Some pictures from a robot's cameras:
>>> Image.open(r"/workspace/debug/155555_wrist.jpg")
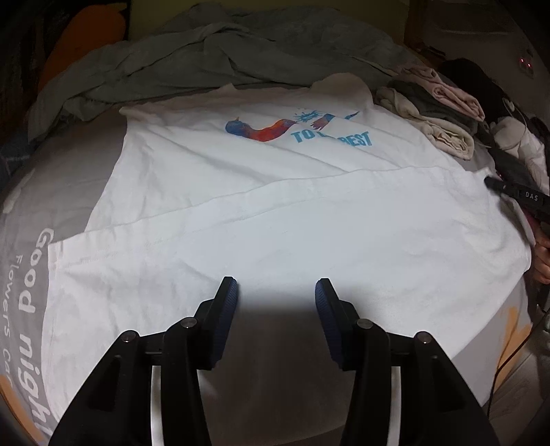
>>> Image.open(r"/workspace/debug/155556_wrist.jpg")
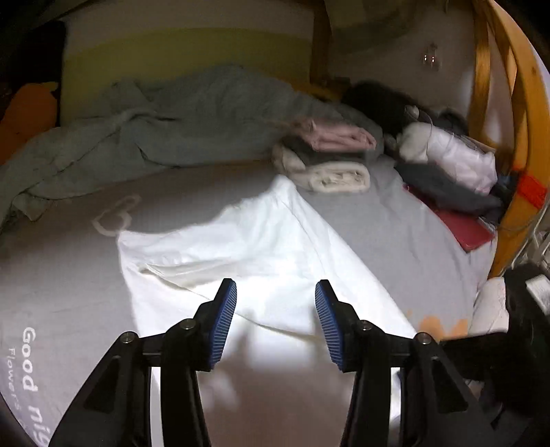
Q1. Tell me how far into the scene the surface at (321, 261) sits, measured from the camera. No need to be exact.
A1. 8 in or so.

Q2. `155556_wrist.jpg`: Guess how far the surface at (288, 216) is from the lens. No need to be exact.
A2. 10 in from the camera.

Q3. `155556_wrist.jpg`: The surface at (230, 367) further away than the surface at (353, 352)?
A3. yes

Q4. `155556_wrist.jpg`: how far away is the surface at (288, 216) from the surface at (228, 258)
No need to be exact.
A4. Around 3 in.

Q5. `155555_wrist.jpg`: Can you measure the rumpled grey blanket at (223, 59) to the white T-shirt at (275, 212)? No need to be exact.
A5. I'd say 18 in.

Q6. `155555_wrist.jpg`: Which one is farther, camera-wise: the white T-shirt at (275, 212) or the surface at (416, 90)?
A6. I'd go with the surface at (416, 90).

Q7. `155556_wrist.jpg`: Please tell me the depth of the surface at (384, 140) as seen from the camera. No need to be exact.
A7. Somewhere near 24 in.

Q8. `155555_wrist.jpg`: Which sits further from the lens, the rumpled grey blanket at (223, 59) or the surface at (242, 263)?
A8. The rumpled grey blanket at (223, 59).

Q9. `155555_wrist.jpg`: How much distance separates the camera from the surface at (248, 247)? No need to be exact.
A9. About 5 in.

